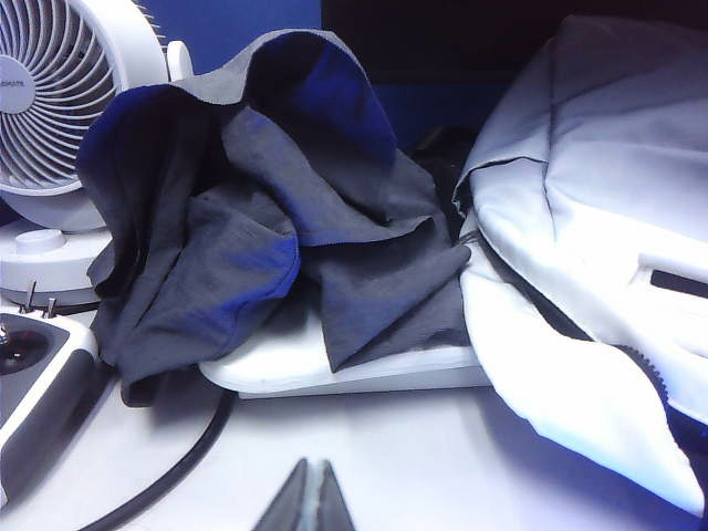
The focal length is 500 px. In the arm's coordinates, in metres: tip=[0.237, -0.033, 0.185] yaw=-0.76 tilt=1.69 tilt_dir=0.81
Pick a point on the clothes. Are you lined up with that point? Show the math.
Clothes: pixel (278, 232)
Spot straight below the gripper: below the image
Offset right in the image ≈ -0.045 m
Offset up in the image ≈ 0.215 m
Image right, in the arm's axes = (cos(yaw), sin(yaw)) = (cos(-0.76), sin(-0.76)) = (0.725, -0.689)
Image up, in the arm's axes = (-sin(yaw), cos(yaw)) = (0.689, 0.725)
Move = offset right * image right + offset up * image up = -0.045 * (0.725, -0.689) + 0.215 * (0.689, 0.725) = (0.116, 0.187) m
Target = tip + move = (0.237, -0.033) + (0.116, 0.187) = (0.353, 0.154) m
Distance to move = sqrt(0.116^2 + 0.187^2) = 0.220 m
Lined up (within 0.02 m)? 0.220 >= 0.02, so no
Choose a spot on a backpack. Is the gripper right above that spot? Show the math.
Backpack: pixel (597, 254)
Spot straight below the gripper: below the image
Offset right in the image ≈ 0.163 m
Offset up in the image ≈ 0.246 m
Image right, in the arm's axes = (cos(yaw), sin(yaw)) = (cos(-0.76), sin(-0.76)) = (0.725, -0.689)
Image up, in the arm's axes = (-sin(yaw), cos(yaw)) = (0.689, 0.725)
Move = offset right * image right + offset up * image up = 0.163 * (0.725, -0.689) + 0.246 * (0.689, 0.725) = (0.288, 0.066) m
Target = tip + move = (0.237, -0.033) + (0.288, 0.066) = (0.525, 0.033) m
Distance to move = sqrt(0.288^2 + 0.066^2) = 0.295 m
Lined up (within 0.02 m)? 0.295 >= 0.02, so no
